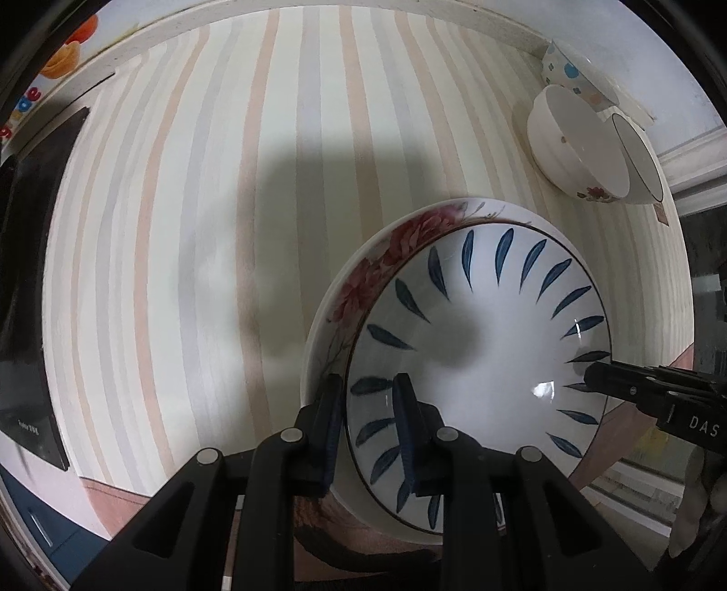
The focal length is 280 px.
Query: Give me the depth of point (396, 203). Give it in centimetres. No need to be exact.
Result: 16 centimetres, roughly.
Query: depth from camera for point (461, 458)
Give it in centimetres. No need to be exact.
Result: 6 centimetres from the camera.
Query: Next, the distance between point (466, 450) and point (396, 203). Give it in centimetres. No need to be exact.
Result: The distance is about 14 centimetres.
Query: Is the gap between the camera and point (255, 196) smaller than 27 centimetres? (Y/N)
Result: Y.
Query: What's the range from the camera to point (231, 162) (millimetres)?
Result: About 145 millimetres.
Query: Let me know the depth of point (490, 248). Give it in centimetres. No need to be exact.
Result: Somewhere near 12 centimetres.
